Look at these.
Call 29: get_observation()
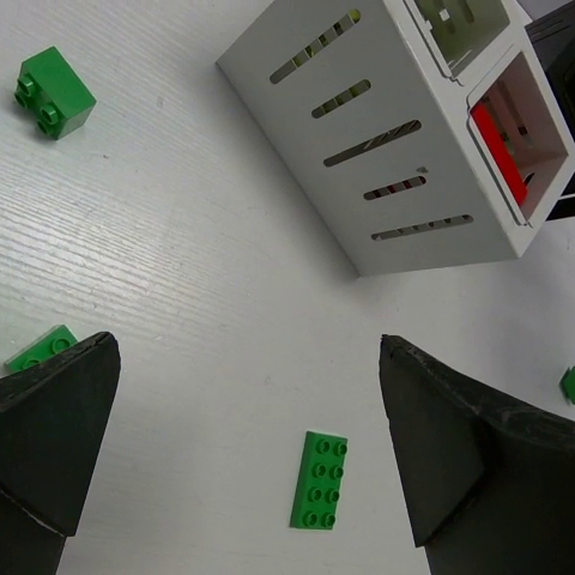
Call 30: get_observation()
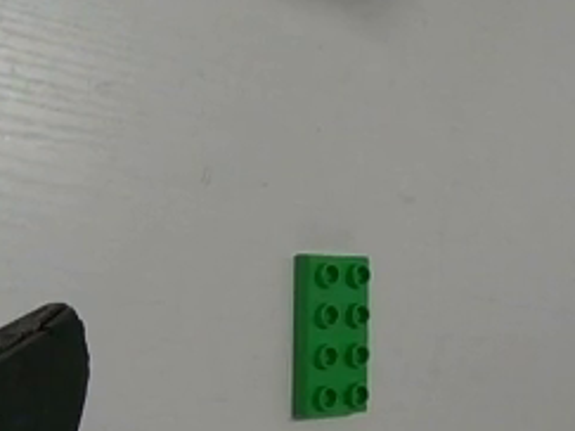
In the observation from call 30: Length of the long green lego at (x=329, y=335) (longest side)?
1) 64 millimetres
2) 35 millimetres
1
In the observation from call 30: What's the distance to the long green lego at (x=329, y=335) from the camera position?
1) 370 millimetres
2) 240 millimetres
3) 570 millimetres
1
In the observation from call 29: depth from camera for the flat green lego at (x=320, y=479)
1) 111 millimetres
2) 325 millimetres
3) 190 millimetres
2
